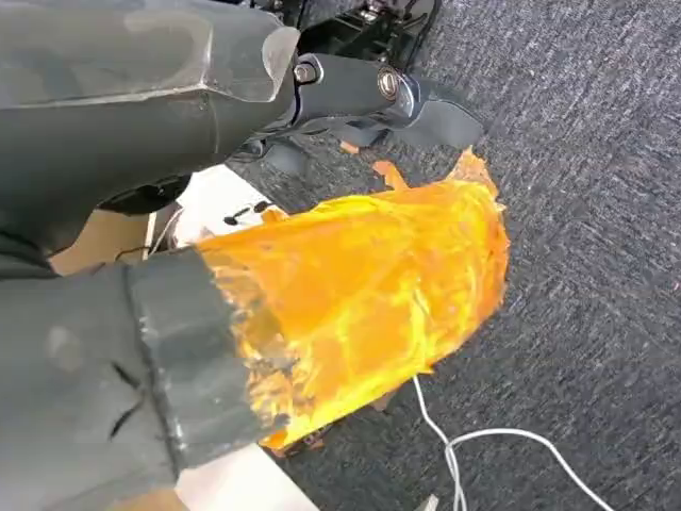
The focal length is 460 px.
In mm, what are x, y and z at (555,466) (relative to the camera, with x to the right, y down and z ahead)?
(325, 319, 663)

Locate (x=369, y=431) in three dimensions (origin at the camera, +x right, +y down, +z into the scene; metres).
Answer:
(0.055, 0.327, 0.840)

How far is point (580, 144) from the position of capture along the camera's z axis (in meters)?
0.534

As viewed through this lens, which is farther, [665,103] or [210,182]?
[210,182]

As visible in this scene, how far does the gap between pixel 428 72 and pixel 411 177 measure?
143 mm

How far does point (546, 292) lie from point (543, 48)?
12.17 inches

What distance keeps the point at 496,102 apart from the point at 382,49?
16.5cm

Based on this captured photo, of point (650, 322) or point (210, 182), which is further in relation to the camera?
point (210, 182)

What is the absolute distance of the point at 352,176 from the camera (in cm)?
70.7

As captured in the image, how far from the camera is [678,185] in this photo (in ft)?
1.625

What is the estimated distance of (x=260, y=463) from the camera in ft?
3.387

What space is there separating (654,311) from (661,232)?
10.1cm

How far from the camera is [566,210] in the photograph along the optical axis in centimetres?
56.3

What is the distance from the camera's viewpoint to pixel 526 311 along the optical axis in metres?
0.625

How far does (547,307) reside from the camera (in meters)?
0.608

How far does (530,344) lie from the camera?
63.5cm

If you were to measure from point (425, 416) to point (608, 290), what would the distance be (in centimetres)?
36.4

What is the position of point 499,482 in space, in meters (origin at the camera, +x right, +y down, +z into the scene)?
(0.259, 0.371, 0.721)

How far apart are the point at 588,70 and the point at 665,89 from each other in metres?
0.083

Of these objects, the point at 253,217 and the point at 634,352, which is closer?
the point at 634,352

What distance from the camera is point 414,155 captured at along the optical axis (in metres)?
0.649
